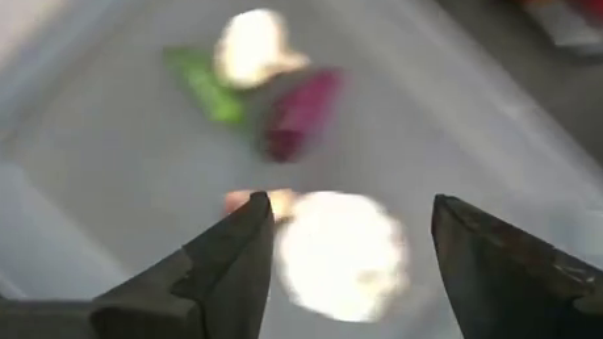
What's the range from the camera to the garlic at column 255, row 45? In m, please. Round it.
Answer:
It's 0.22 m away.
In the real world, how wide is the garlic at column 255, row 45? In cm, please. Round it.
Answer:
4 cm or so.
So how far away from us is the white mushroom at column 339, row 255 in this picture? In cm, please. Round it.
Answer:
The white mushroom at column 339, row 255 sits about 19 cm away.
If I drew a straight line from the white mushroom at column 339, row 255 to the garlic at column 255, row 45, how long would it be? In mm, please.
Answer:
Best guess: 110 mm.
